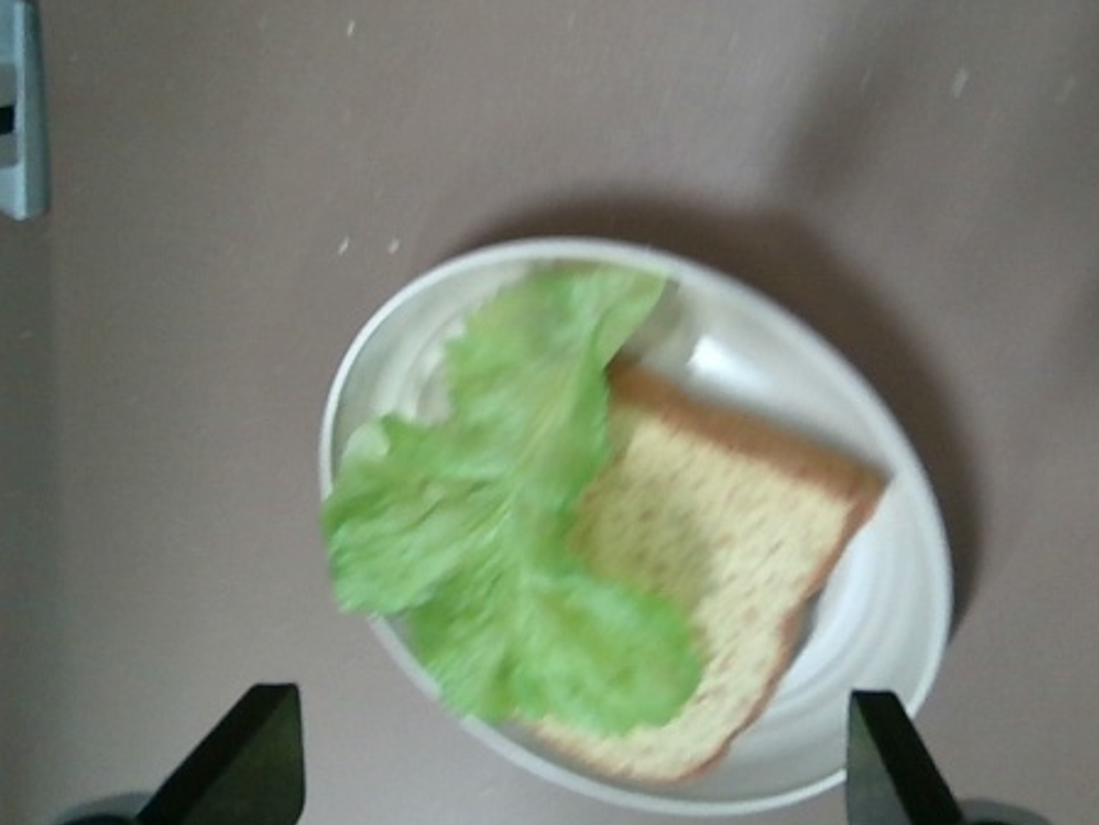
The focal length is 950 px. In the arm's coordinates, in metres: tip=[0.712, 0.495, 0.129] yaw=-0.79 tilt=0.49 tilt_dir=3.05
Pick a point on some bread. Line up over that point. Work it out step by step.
Bread: pixel (715, 510)
Going straight down, the gripper lands at: (762, 421)
Gap right in the image ≈ -0.009 m
Gap up in the image ≈ -0.025 m
Image right, in the arm's axes = (cos(yaw), sin(yaw)) = (cos(-0.79), sin(-0.79)) = (0.704, -0.710)
Image up, in the arm's axes = (-sin(yaw), cos(yaw)) = (0.710, 0.704)
Move = gap right * image right + gap up * image up = -0.009 * (0.704, -0.710) + (-0.025) * (0.710, 0.704) = (-0.024, -0.011) m
Goal = tip + move = (0.712, 0.495) + (-0.024, -0.011) = (0.688, 0.484) m
Length of the move = sqrt((-0.024)^2 + (-0.011)^2) = 0.026 m
Lined up to begin with (within 0.02 m)? 0.026 >= 0.02, so no
